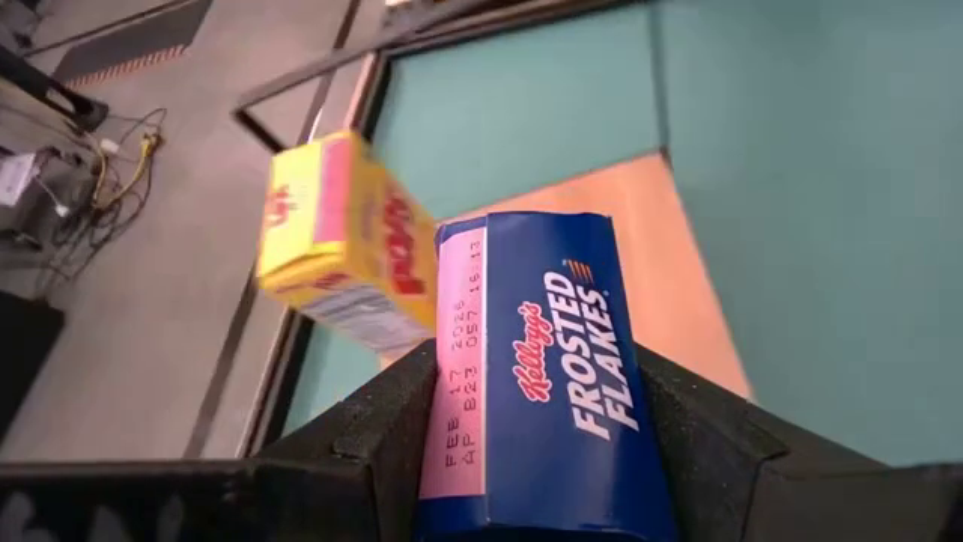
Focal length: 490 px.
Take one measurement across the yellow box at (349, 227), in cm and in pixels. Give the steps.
Real size ≈ 9.0 cm
Opposite edges: (344, 331), (354, 134)
Size in the image = √((354 - 344)² + (331 - 134)²) = 197 px
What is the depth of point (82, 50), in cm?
341.5
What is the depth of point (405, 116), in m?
0.454
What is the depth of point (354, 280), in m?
0.196
